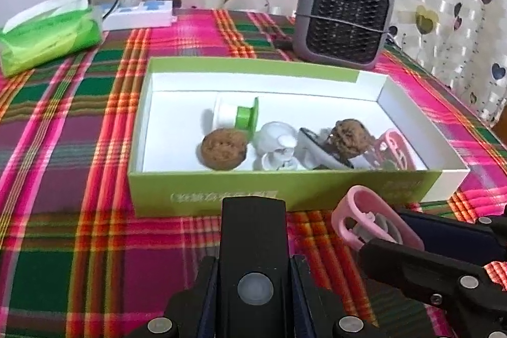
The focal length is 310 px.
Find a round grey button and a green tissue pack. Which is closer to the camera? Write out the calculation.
Round grey button: pixel (254, 277), depth ≈ 10.9 cm
Green tissue pack: pixel (48, 39), depth ≈ 28.2 cm
Depths: 10.9 < 28.2
Answer: round grey button
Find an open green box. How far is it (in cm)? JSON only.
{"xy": [203, 192], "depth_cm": 16.4}
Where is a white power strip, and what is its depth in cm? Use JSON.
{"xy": [142, 14], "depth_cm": 38.6}
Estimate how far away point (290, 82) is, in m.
0.287
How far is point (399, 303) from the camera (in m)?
0.158
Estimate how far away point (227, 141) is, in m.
0.195
